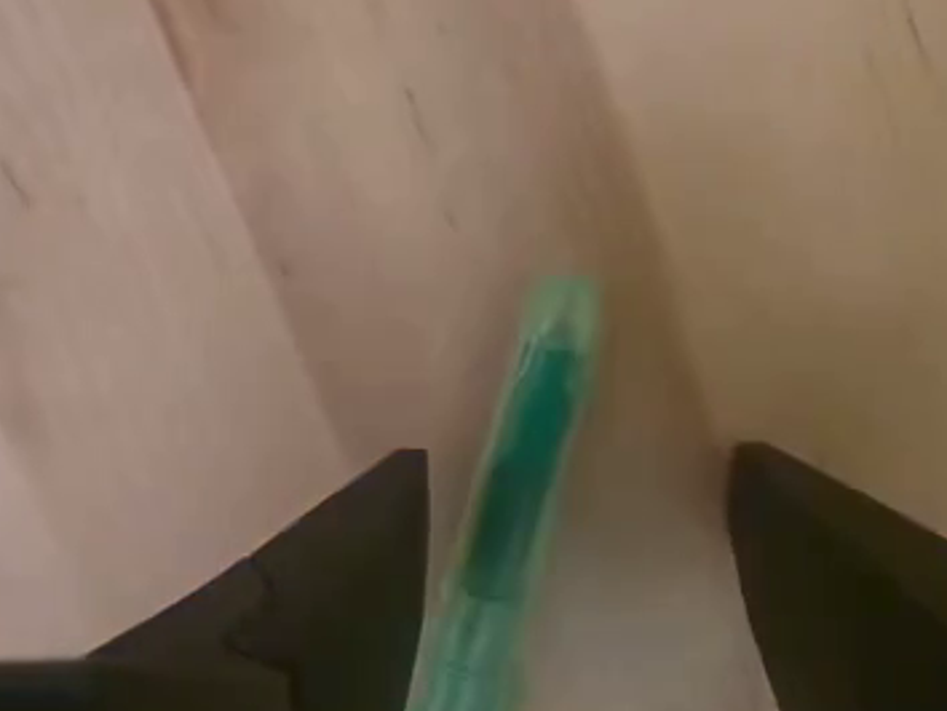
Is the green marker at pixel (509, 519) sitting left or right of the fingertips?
left
